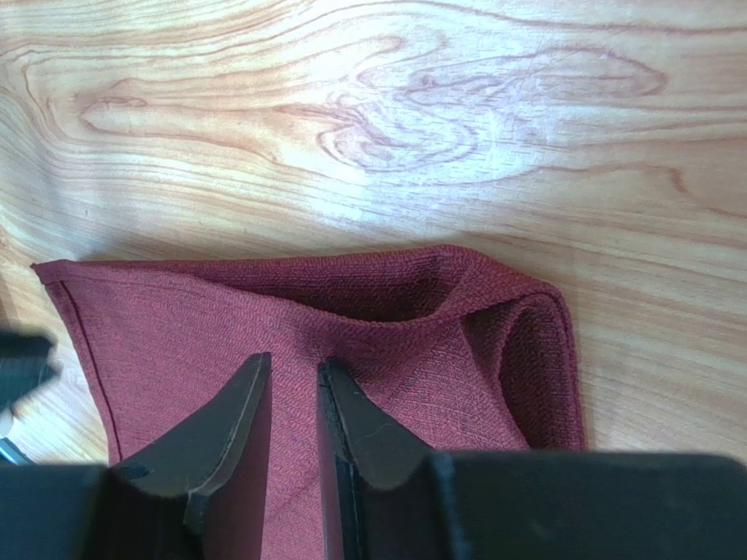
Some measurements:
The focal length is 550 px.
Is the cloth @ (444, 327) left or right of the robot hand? Right
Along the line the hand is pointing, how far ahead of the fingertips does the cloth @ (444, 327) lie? 0.006 meters
